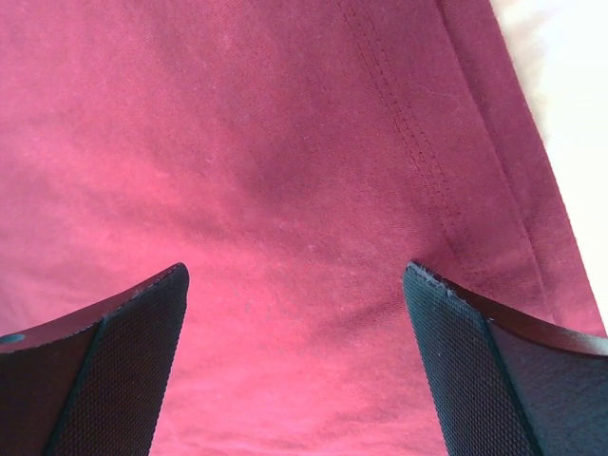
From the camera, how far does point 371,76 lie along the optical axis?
0.117m

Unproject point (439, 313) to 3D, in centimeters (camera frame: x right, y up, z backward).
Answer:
(4.5, -2.8, -11.8)

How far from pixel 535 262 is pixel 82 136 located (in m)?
0.205

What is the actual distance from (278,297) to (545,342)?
0.126m

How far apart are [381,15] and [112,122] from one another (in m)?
0.127

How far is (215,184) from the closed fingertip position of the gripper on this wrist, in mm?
55

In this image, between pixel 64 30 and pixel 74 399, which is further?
pixel 64 30

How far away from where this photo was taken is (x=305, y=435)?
0.239 meters

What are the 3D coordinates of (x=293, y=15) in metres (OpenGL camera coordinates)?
(-0.002, 0.068, -0.117)

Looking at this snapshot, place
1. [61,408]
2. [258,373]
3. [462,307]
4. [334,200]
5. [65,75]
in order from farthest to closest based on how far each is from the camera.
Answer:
[258,373], [65,75], [334,200], [462,307], [61,408]

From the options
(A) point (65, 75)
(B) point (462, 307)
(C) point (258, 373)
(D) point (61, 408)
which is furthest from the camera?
(C) point (258, 373)

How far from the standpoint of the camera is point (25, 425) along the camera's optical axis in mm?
64

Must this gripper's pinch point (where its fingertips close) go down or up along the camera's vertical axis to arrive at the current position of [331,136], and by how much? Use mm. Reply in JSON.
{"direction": "up", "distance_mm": 53}

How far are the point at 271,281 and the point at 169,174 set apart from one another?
0.070 metres

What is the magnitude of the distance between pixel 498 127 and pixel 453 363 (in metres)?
0.072

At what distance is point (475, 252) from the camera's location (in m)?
0.133

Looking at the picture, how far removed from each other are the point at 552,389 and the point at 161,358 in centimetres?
10.9

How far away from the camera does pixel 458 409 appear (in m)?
0.104

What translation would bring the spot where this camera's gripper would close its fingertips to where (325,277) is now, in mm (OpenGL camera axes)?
(13, -3, -17)

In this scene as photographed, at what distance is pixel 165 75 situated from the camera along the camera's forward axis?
14.6 centimetres

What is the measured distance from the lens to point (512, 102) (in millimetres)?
106

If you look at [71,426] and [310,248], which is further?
[310,248]

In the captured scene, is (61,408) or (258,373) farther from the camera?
(258,373)

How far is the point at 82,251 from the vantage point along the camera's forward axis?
231 mm

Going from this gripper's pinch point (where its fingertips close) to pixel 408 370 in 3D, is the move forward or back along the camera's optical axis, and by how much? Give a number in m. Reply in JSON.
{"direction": "forward", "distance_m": 0.026}

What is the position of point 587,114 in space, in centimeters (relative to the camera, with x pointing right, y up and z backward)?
(8.0, 3.1, -10.1)

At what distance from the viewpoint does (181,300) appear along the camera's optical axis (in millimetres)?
143
